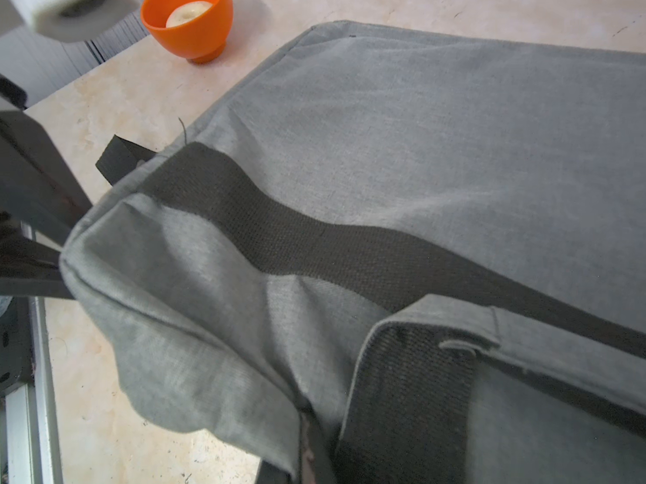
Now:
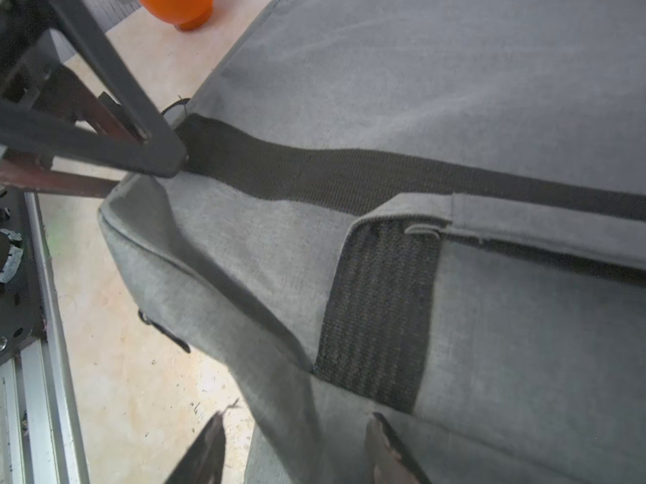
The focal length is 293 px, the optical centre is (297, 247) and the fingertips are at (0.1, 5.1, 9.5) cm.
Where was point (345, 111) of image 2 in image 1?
[362, 184]
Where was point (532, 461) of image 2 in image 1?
out of view
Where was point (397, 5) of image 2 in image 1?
[416, 78]
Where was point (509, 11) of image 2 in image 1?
[528, 104]
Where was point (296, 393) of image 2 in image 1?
out of view
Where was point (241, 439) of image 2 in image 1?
out of view
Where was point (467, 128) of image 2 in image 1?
[495, 229]
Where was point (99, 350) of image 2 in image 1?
[89, 403]
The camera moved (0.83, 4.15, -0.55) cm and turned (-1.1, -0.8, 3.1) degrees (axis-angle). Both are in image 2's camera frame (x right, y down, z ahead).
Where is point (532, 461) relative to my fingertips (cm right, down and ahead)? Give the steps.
In image 1: out of view, so can't triangulate
Depth by eye ~ 9.6 cm
Right of the camera ~ 7.7 cm
Down from the camera ~ 6.5 cm
Offset = (right, down, depth) - fingertips = (7.7, 6.5, 9.6) - (0.1, 5.1, 9.5) = (7.6, 1.4, 0.1) cm
Would the fingertips close on that exact spot? no
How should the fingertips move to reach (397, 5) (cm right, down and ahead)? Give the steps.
In image 1: (416, 78)
Lens distortion: small
Without the rotation = (416, 78) rotated by (1.1, 0.8, -3.1) degrees = (413, 63)
Shift in y = 63 - 5 = 58 px
Pixels from centre = 63 - 247 = -184 px
Depth = (focal length * move down - pixels from centre * move ahead) / shift = (293 * 4.15 - (-184) * (-0.55)) / 58 = (1215.95 - 101.2) / 58 = 1114.75 / 58 = 19.2 cm
Right of the camera ~ 6.6 cm
Down from the camera ~ -14.8 cm
Offset = (right, down, depth) - fingertips = (6.6, -14.8, 19.2) - (0.1, 5.1, 9.5) = (6.5, -19.9, 9.7) cm
Would the fingertips close on that exact spot? no
